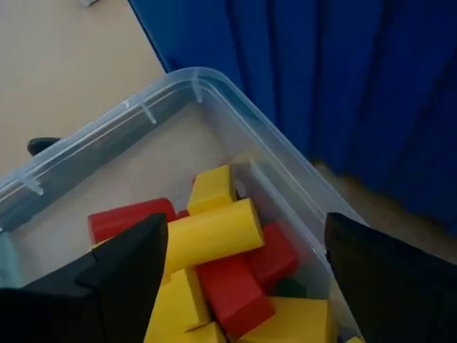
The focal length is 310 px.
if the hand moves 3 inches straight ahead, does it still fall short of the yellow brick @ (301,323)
no
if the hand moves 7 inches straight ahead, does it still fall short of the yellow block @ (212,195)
no
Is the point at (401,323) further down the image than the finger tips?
yes
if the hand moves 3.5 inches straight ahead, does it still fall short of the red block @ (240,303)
no
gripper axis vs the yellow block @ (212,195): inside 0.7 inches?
no
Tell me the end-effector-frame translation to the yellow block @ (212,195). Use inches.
left by 0.6, then down by 1.0, then forward by 3.4
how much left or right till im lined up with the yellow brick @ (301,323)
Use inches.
right by 1.4
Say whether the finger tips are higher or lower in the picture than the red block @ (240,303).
higher
